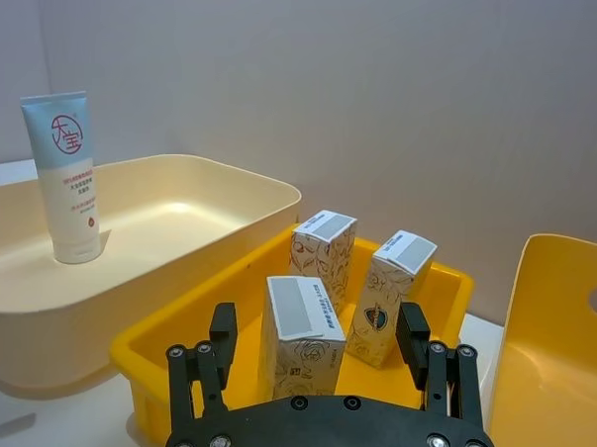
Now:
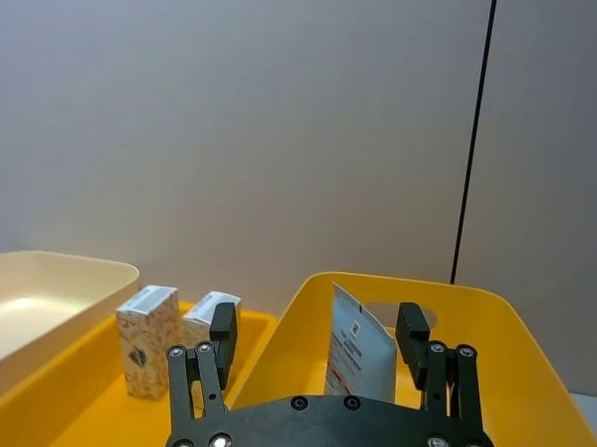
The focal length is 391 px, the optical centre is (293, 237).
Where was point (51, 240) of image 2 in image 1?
[213, 147]
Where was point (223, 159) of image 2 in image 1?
[434, 68]
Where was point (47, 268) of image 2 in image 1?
[205, 176]
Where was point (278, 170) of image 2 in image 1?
[511, 89]
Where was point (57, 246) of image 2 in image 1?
[218, 154]
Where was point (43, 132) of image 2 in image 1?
[223, 24]
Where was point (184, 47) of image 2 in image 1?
out of view
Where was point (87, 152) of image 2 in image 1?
[266, 51]
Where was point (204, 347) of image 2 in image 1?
on the gripper
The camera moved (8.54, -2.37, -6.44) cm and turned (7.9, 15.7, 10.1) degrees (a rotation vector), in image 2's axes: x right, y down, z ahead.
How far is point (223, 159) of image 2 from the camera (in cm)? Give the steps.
In image 1: (434, 68)
Lens distortion: small
Without the rotation = (434, 68) rotated by (-7.9, -15.7, -10.1) degrees = (294, 124)
Disparity in x = 294 − 223 = 71 px
Pixels from centre = 294 − 293 = 1 px
Depth = (focal length × move right − pixels from centre × move ahead) / disparity = (391 × 8.54 − 1 × (-6.44)) / 71 = (3339.14 − (-6.44)) / 71 = 3345.58 / 71 = 47.1 cm
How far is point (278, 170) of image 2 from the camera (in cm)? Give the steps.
In image 1: (511, 89)
Lens distortion: small
Without the rotation = (511, 89) rotated by (-7.9, -15.7, -10.1) degrees = (361, 137)
Disparity in x = 361 − 278 = 83 px
Pixels from centre = 361 − 293 = 68 px
Depth = (focal length × move right − pixels from centre × move ahead) / disparity = (391 × 8.54 − 68 × (-6.44)) / 83 = (3339.14 − (-437.92)) / 83 = 3777.06 / 83 = 45.5 cm
